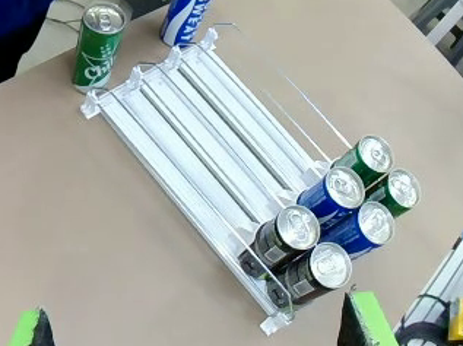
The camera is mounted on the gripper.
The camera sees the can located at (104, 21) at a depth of 60.8 cm.
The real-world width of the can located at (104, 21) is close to 5.1 cm.
